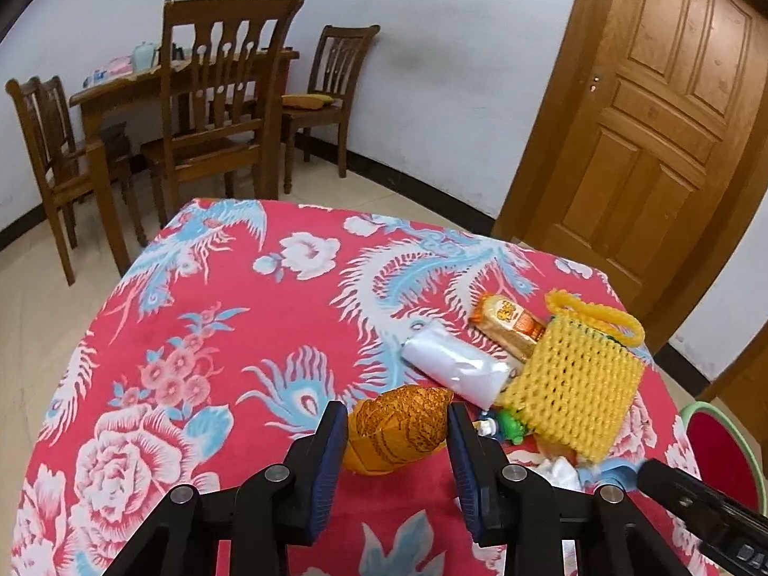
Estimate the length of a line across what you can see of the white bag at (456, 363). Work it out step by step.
Real span ≈ 7.0 cm
Opposite edges: (410, 337), (500, 389)
Span in pixels = sqrt((500 - 410)^2 + (389 - 337)^2) = 104 px
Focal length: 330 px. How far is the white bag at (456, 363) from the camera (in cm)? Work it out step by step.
Distance from the camera = focal length * real span / span in pixels = 330 * 7.0 / 104 = 22.2 cm
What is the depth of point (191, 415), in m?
0.168
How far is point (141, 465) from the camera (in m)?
0.135
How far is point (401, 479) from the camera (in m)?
0.174
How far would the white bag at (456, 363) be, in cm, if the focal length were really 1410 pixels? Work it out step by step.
Distance from the camera = focal length * real span / span in pixels = 1410 * 7.0 / 104 = 94.9 cm
